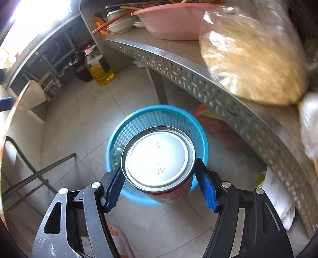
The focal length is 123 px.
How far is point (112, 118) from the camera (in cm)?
64.3
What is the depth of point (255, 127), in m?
0.125
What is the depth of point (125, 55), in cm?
80.0
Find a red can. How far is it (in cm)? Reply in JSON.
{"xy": [158, 161], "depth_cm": 10.2}
